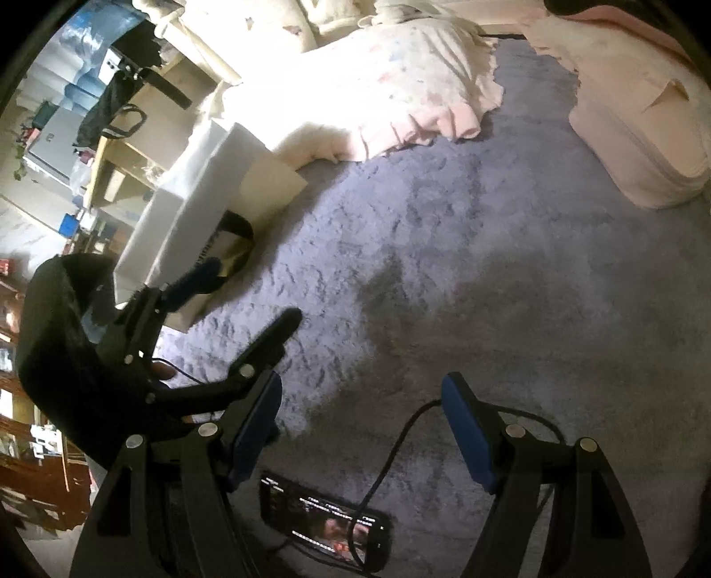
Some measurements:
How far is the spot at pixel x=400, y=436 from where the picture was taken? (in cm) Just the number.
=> 22.5
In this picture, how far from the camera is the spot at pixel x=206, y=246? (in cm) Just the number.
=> 31.1
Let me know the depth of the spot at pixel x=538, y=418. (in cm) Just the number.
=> 17.5
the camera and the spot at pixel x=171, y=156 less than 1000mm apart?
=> Yes.
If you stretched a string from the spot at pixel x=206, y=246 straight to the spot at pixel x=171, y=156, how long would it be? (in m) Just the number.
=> 0.588
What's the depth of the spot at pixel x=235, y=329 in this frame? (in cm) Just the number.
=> 34.9
